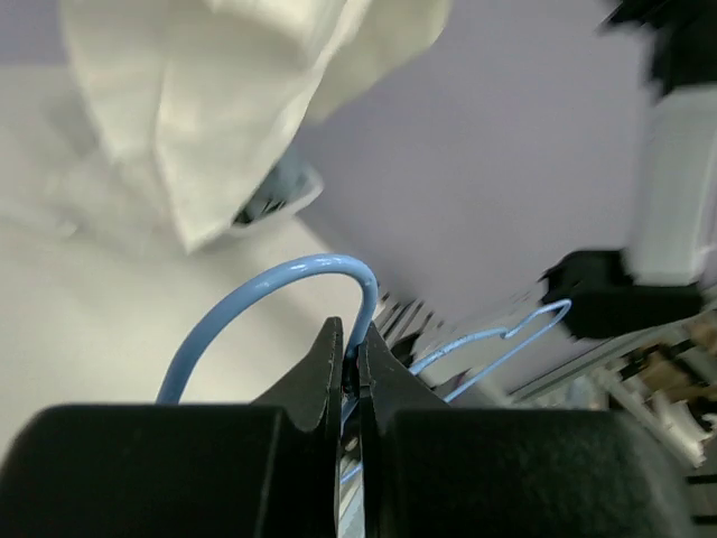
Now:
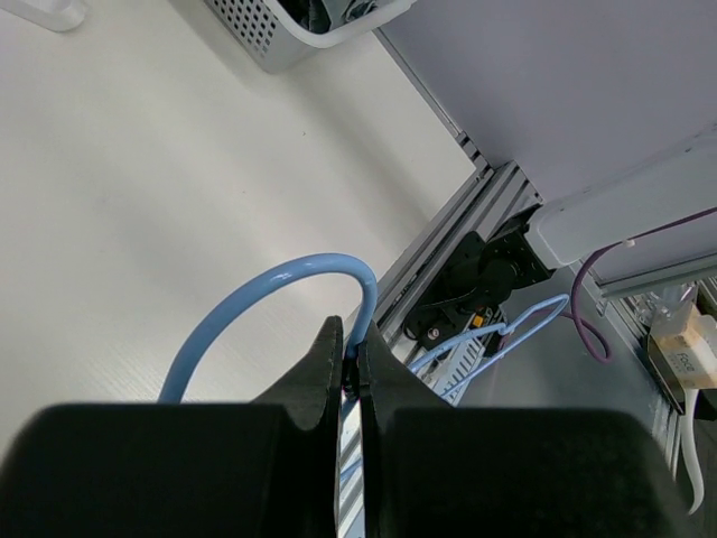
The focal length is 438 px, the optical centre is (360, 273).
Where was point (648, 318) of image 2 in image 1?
hidden
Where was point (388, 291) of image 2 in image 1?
hidden
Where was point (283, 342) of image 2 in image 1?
hidden
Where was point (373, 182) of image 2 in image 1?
[296, 326]
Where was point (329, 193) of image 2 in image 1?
[259, 338]
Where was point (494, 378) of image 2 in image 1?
hidden
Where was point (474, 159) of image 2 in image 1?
[384, 300]
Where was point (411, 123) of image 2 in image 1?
[327, 279]
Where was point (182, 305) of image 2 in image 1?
hidden
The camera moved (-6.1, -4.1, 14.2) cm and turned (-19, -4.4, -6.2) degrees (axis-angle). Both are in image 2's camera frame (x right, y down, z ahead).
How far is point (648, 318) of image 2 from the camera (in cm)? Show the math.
In image 1: hidden, so can't triangulate
Depth: about 86.1 cm
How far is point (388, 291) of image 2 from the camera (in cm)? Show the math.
In image 1: hidden, so can't triangulate
Depth: about 52.2 cm
